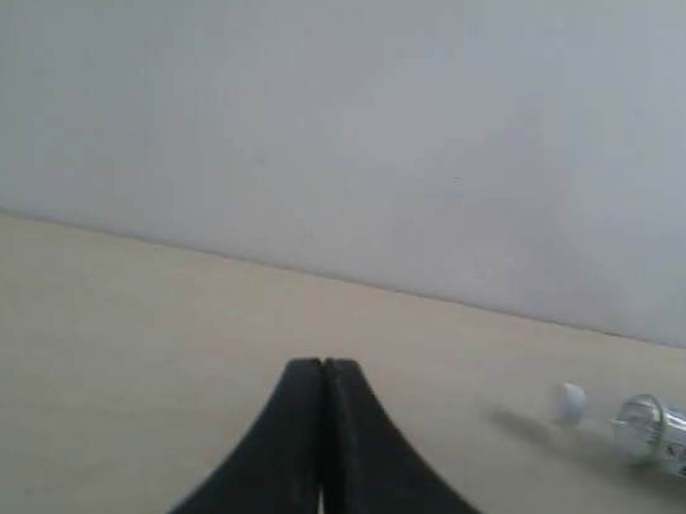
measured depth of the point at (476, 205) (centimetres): 76.1
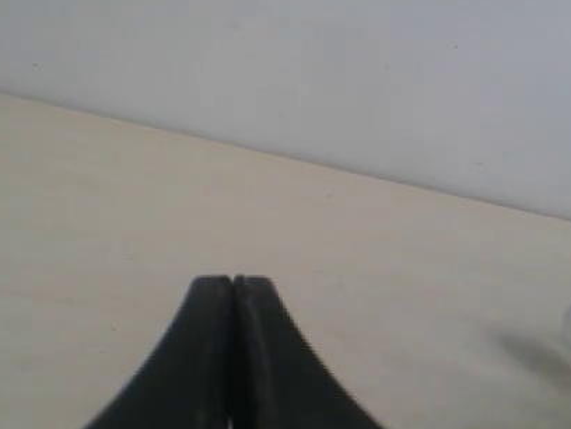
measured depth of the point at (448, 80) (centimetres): 72.9
